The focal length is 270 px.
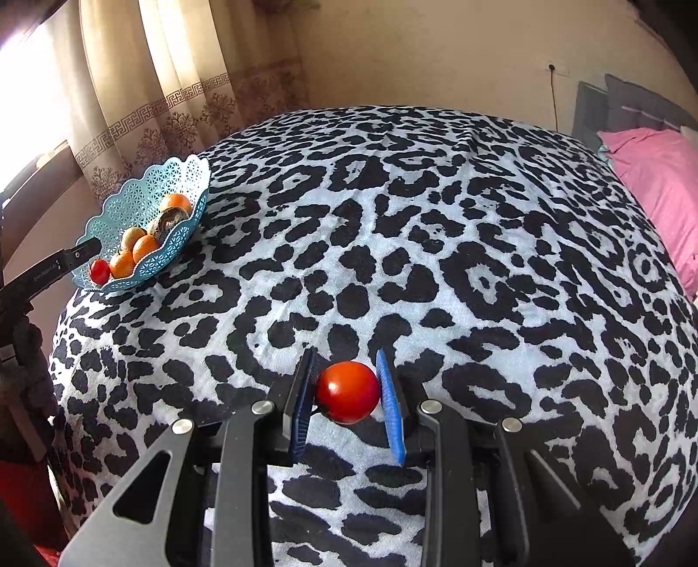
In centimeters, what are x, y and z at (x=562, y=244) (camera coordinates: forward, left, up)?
(18.0, -19.1, 3.9)

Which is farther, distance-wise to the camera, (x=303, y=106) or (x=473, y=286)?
(x=303, y=106)

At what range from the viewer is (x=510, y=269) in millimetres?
174

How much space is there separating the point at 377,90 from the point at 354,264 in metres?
1.565

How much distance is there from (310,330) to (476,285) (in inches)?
4.59

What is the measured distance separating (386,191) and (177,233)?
200 mm

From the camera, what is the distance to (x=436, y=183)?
24.7 cm

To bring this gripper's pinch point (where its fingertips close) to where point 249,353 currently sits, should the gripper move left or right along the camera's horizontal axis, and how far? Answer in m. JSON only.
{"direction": "left", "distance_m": 0.065}

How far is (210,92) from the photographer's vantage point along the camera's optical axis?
0.734 m

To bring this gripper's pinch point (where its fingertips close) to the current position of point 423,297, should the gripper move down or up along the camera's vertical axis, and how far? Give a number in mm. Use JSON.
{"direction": "up", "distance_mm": 30}

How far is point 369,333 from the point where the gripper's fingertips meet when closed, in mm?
38

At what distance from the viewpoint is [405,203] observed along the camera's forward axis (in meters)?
0.235

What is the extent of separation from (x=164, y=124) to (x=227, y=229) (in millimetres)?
652

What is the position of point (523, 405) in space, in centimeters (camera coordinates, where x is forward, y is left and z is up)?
(11.8, -10.1, -6.7)

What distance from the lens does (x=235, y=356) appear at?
0.537ft

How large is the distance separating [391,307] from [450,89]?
1567 millimetres

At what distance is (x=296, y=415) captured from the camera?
0.077m

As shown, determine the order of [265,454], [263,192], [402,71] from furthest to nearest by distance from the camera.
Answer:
[402,71] → [263,192] → [265,454]

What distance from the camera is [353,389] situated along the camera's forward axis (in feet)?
0.319

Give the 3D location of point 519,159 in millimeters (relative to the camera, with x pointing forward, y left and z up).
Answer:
(267, -224, 167)

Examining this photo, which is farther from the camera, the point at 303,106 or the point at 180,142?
the point at 303,106

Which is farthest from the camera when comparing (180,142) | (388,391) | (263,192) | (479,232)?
(180,142)

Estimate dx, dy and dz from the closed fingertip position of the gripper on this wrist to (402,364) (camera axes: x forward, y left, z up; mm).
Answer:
(19, -31, -8)

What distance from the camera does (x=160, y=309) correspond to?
199 millimetres

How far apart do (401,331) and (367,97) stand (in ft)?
5.375

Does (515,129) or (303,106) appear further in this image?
(303,106)

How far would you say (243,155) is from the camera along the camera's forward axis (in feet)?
1.183
